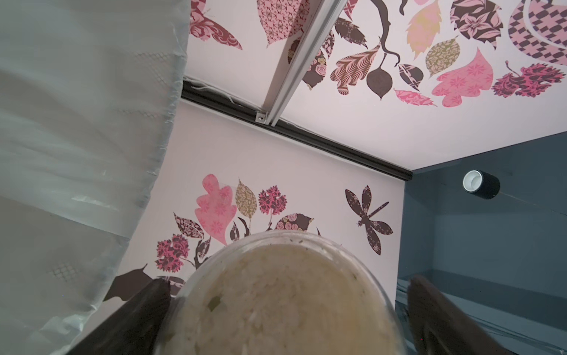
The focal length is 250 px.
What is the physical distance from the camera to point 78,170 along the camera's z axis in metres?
0.19

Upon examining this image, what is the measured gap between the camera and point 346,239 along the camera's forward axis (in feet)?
2.64

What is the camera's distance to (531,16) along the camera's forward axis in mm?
297

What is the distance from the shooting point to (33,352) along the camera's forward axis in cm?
15.0

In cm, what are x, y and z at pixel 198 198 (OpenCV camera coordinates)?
(-23.8, 5.3, 71.0)

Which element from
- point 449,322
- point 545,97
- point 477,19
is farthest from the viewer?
point 545,97

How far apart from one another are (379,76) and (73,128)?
19.08 inches

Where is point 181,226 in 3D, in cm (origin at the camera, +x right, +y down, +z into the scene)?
(-27.6, 12.1, 68.8)

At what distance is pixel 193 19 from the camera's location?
48.7 cm

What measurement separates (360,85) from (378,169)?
403 millimetres

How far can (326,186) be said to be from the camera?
0.82 metres

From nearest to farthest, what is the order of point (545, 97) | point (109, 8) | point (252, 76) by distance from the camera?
point (109, 8)
point (545, 97)
point (252, 76)

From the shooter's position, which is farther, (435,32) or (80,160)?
(435,32)

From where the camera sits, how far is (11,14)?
15.2 cm

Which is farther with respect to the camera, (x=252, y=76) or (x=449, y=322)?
(x=252, y=76)

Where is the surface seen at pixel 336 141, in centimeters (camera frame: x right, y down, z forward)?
(17.8, -11.5, 81.7)

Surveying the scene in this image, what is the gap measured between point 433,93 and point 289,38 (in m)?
0.31

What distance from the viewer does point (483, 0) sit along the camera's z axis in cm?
29.7

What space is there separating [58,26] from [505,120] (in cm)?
69.9

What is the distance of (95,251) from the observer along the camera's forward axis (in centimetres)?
19.5

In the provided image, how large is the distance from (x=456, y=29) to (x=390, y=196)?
0.60 meters

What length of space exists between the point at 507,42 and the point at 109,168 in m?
0.52

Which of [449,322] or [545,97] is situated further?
[545,97]
